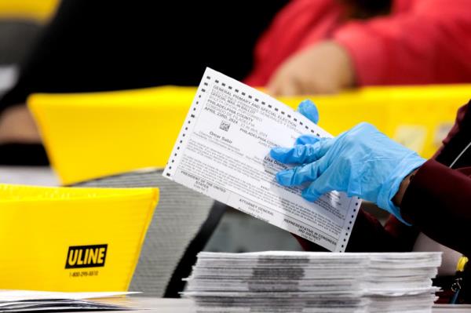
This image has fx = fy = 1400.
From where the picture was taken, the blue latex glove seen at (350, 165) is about 154.9 cm away.
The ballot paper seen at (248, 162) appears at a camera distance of 153.9 cm.
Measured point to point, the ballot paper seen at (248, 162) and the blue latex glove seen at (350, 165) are 11.4 cm apart.
